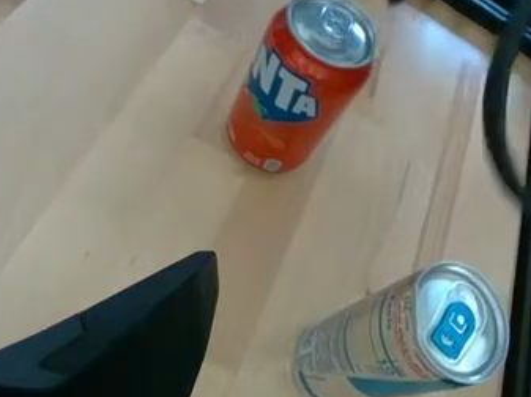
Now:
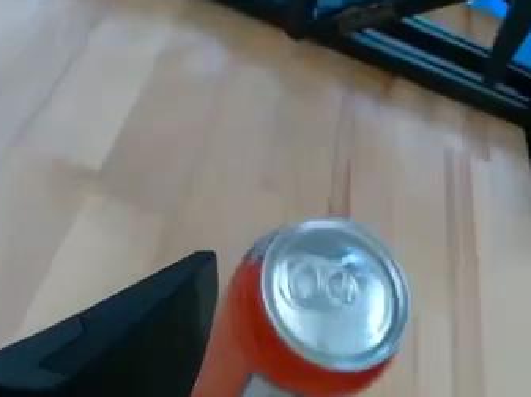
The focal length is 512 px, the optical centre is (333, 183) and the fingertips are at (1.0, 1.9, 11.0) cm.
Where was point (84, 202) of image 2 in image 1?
[187, 22]
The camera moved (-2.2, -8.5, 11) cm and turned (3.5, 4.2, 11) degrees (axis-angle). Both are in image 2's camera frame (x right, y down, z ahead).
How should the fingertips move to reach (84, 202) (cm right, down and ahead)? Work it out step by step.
Match in image 1: (187, 22)
Lens distortion: small
Without the rotation = (187, 22) rotated by (-3.5, -4.2, -11) degrees = (123, 86)
Disparity in y = 86 - 202 = -116 px
Pixels from centre = 86 - 183 = -97 px
Depth = (focal length * move down - pixels from centre * move ahead) / disparity = (512 * (-8.5) - (-97) * 11) / (-116) = (-4352 - (-1067)) / (-116) = -3285 / (-116) = 28.3 cm
Right of the camera = (x - centre x) * depth / focal length = (84 - 333) * 28.3 / 512 = -13.8 cm
Down from the camera = (y - centre y) * depth / focal length = (202 - 183) * 28.3 / 512 = 1.1 cm
Offset = (right, down, depth) - fingertips = (-13.8, 1.1, 28.3) - (1.0, 1.9, 11.0) = (-14.8, -0.8, 17.3) cm
Between the fingers? no
